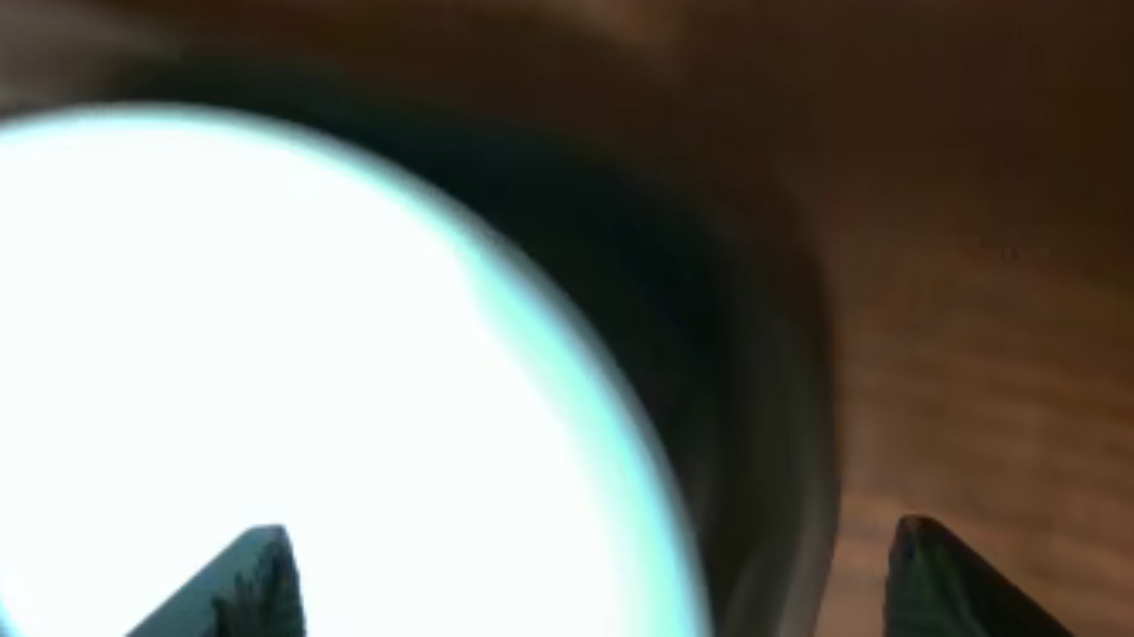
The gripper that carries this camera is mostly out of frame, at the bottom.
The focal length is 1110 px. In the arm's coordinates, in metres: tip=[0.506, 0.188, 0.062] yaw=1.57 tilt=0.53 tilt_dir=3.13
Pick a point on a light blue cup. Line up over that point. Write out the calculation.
Light blue cup: pixel (134, 332)
Spot straight below the gripper: (604, 494)
Error right in the picture ≈ -0.066 m
Error up in the picture ≈ 0.024 m
Picture right, in the arm's axes = (cos(yaw), sin(yaw)) = (cos(1.57), sin(1.57)) = (0.001, 1.000)
Picture up, in the arm's axes = (-sin(yaw), cos(yaw)) = (-1.000, 0.001)
Move = error right · picture right + error up · picture up = -0.066 · (0.001, 1.000) + 0.024 · (-1.000, 0.001) = (-0.024, -0.066) m
Goal = tip + move = (0.506, 0.188) + (-0.024, -0.066) = (0.482, 0.122) m
Length of the move = √((-0.024)² + (-0.066)²) = 0.070 m
Lined up to begin with (within 0.02 m)? 0.070 ≥ 0.02, so no
